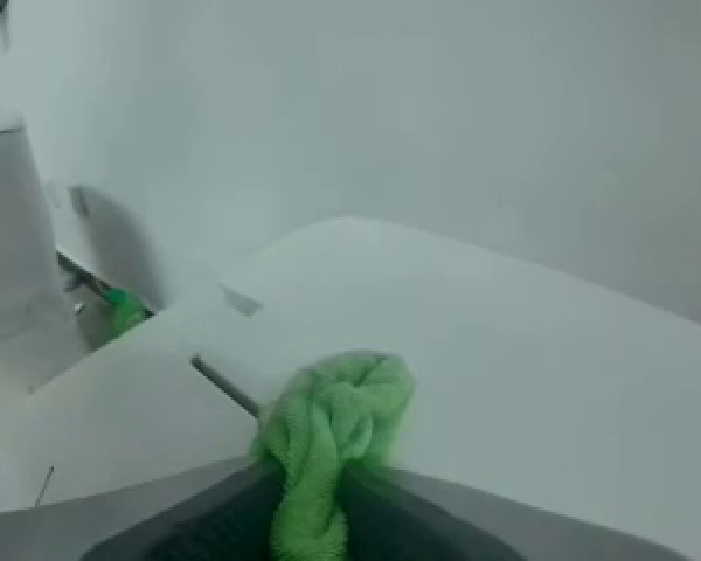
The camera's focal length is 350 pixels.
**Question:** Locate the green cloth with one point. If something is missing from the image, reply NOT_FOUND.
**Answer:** (332, 400)

